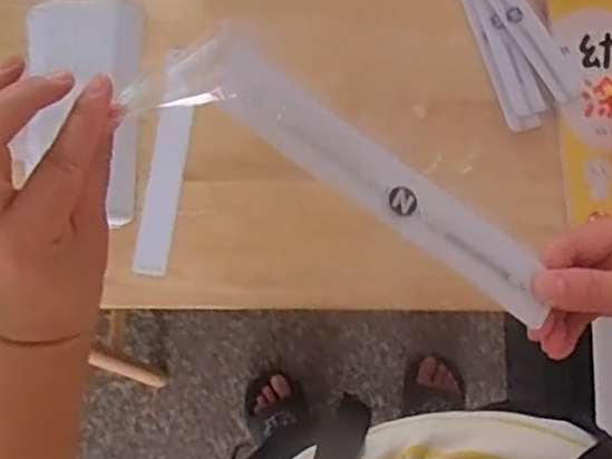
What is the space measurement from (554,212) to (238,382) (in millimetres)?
806

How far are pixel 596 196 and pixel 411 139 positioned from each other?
0.171 m

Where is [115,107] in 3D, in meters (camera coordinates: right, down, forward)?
(-0.084, -0.055, 0.307)

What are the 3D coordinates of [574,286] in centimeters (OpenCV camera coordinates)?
(13.0, 2.7, 33.1)

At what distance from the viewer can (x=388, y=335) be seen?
1.263m

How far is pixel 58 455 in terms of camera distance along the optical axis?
0.336m

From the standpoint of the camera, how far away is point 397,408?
124.7cm

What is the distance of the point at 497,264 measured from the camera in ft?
1.099

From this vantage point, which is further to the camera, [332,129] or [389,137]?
[389,137]

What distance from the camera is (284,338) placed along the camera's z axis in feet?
4.224

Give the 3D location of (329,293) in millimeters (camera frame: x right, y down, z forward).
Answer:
(22, 55, 612)

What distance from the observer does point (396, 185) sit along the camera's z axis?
0.327 metres

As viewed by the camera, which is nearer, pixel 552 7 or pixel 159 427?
pixel 552 7

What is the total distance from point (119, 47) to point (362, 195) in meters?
0.386

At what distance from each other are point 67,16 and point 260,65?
37.5 centimetres

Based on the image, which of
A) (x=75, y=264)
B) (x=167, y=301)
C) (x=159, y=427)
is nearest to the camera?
(x=75, y=264)

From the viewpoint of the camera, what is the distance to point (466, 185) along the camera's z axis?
62.1cm

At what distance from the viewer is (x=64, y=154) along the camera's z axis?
0.290 meters

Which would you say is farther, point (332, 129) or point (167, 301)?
point (167, 301)

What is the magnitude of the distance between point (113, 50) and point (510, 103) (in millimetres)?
362

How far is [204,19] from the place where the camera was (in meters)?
0.652

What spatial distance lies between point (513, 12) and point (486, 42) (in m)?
0.036

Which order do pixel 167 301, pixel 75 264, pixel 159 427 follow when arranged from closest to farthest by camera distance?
pixel 75 264, pixel 167 301, pixel 159 427
